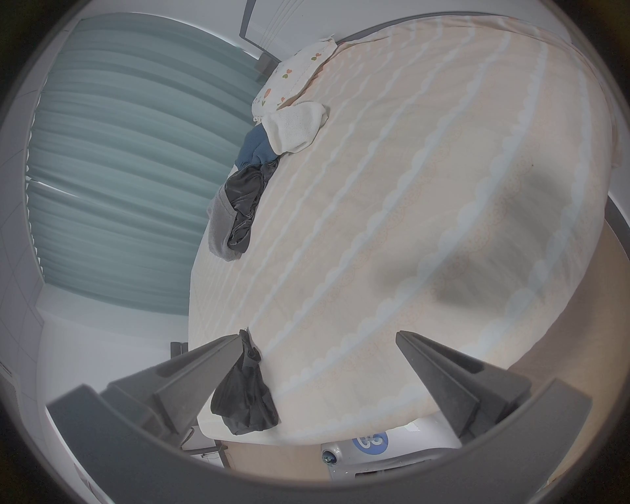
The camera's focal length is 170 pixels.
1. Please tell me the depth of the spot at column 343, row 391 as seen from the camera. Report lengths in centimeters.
Roughly 15.8 cm.
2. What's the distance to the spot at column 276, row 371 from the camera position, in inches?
Around 9.7 in.
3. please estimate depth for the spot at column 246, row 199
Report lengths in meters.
The depth is 0.438 m.
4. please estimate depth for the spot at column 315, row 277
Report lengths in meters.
I'd say 0.232 m.
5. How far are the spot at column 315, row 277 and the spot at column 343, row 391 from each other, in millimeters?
146 mm or so.
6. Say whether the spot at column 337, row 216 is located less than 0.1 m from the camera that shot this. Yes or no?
no
